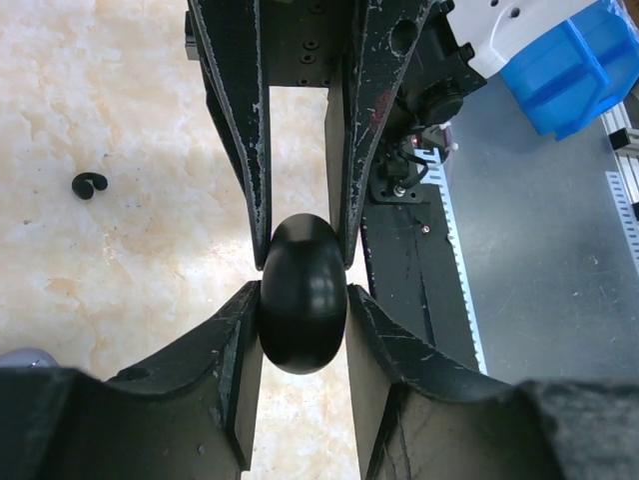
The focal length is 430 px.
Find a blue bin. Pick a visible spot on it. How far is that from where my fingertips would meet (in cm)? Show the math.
Where the fingertips would meet: pixel (302, 296), depth ≈ 14.9 cm
Blue bin: pixel (573, 74), depth ≈ 55.3 cm
Ahead = object depth - fingertip depth = 55.3 - 14.9 = 40.4 cm
Right of the fingertips ≈ 35.1 cm
Down from the fingertips ≈ -23.3 cm
Total distance = sqrt(ahead^2 + right^2 + down^2) = sqrt(40.4^2 + 35.1^2 + (-23.3)^2) = 58.4 cm
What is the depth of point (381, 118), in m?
0.132
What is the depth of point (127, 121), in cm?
38.8
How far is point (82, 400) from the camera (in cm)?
3.6
